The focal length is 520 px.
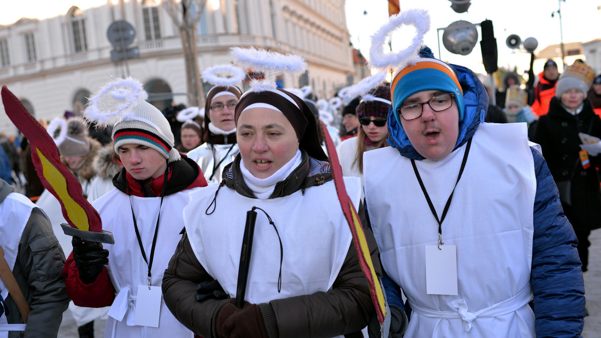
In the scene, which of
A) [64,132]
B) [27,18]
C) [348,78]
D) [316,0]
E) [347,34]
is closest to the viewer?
[64,132]

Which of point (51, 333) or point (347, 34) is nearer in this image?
point (51, 333)

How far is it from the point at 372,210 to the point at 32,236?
1634 mm

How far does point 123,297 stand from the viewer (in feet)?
8.84

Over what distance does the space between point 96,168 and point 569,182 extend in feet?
15.4

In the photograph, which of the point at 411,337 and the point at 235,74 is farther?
the point at 235,74

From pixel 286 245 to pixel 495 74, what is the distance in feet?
35.4

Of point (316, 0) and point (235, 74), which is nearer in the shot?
point (235, 74)

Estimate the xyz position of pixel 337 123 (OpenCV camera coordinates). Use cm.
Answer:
(83, -100, 1149)

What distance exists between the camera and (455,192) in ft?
6.98

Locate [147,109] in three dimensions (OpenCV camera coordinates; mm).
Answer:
(-857, -332, 2904)

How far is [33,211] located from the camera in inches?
101

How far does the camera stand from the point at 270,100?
2105 mm

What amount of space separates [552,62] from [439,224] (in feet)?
25.4

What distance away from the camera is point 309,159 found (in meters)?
2.26

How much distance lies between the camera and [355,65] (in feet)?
243

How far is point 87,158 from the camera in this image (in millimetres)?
5441

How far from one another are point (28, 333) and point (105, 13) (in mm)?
34250

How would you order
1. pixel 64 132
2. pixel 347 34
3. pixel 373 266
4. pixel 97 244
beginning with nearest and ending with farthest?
pixel 373 266
pixel 97 244
pixel 64 132
pixel 347 34

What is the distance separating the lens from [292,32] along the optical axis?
44.3 m

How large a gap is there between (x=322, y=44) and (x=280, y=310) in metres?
55.7

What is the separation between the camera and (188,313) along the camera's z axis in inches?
80.4

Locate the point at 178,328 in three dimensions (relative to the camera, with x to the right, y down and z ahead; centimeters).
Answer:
(-62, 81, 262)
